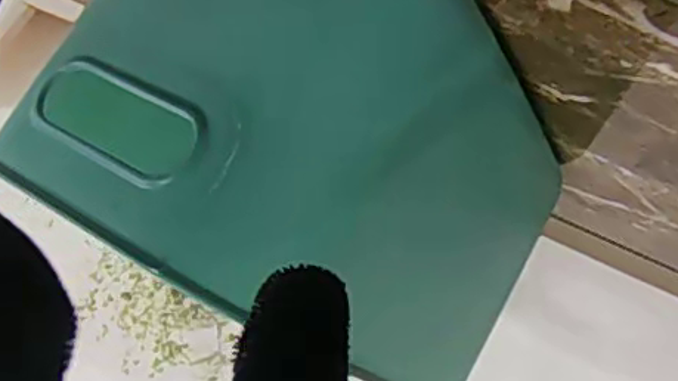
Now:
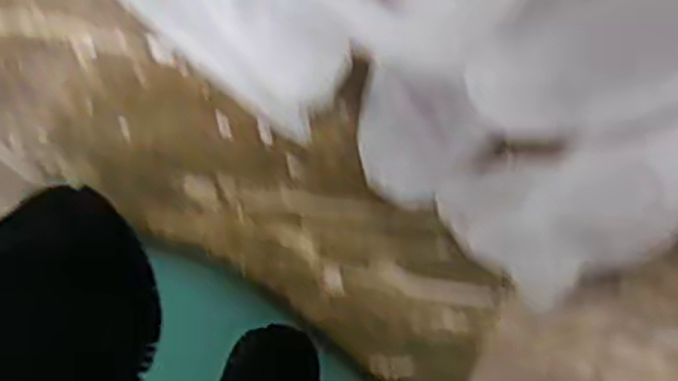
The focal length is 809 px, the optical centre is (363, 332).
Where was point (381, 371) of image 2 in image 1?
[551, 90]
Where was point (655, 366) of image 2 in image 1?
out of view
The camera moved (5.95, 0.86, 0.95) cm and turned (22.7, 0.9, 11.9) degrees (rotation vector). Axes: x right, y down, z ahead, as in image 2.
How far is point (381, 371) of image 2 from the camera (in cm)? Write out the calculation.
In image 1: (551, 90)
Lens distortion: small
Without the rotation = (551, 90) rotated by (-22.7, -0.9, -11.9) degrees = (511, 385)
Parallax in x = 511 - 381 = 130 px
Pixels from centre = 511 - 363 = 148 px
Depth = (focal length × move right - pixels from centre × move ahead) / parallax = (809 × 5.95 - 148 × 0.95) / 130 = (4813.55 - 140.6) / 130 = 4672.95 / 130 = 35.9 cm
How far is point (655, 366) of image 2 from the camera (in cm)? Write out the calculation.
In image 1: out of view, so can't triangulate
Depth ≈ 26.7 cm
